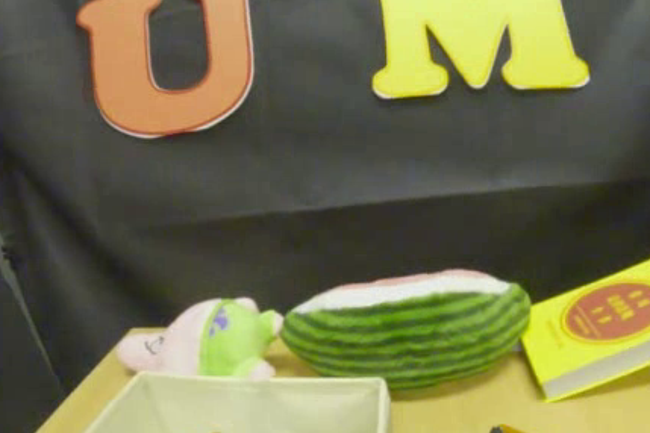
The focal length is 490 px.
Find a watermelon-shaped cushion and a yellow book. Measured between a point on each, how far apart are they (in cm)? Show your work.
Watermelon-shaped cushion: pixel (411, 324), depth ≈ 51.5 cm
Yellow book: pixel (628, 320), depth ≈ 52.4 cm
Gap in the image plane ≈ 27.3 cm
Depth gap = 52.4 − 51.5 = 0.9 cm
Total distance = √(gap in the image plane² + depth gap²) = √(27.3² + 0.9²) = 27.3 cm
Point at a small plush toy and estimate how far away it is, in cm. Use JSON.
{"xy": [206, 335], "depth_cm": 54.4}
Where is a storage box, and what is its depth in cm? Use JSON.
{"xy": [343, 408], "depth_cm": 33.1}
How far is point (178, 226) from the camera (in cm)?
77.5
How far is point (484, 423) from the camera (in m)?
0.49
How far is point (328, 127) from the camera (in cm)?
73.3
